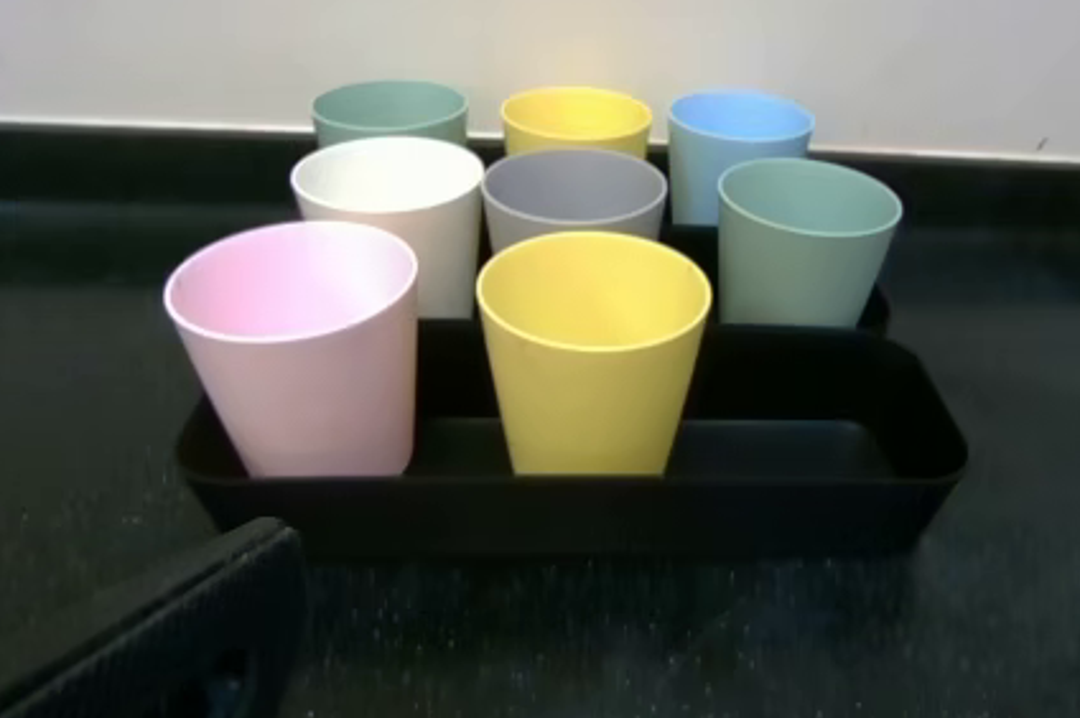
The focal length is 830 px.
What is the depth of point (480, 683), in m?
0.242
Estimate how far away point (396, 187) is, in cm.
36.0
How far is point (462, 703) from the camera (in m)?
0.236
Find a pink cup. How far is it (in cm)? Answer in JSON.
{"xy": [296, 347], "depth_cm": 22.9}
